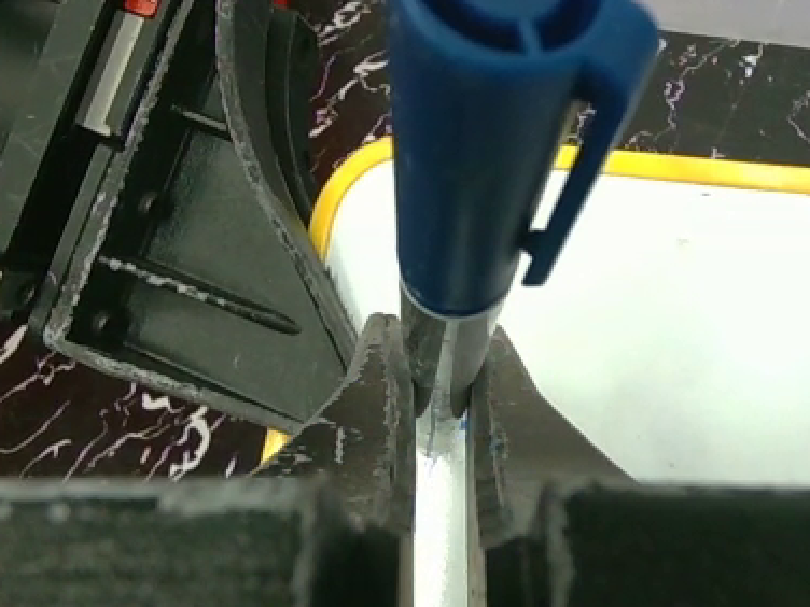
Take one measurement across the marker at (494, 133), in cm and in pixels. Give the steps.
Actual size ≈ 1.6 cm
Endpoints: (396, 139), (624, 127)
Apparent size = √((624 − 396)² + (139 − 127)²) = 228 px
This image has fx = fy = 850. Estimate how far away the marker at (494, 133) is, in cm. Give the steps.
Distance from the camera = focal length × actual size / apparent size = 850 × 1.6 / 228 = 6.0 cm
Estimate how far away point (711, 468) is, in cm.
17.0
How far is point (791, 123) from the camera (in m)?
0.50
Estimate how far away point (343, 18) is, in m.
0.68
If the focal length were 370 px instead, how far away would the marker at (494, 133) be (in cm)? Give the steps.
Distance from the camera = focal length × actual size / apparent size = 370 × 1.6 / 228 = 2.6 cm
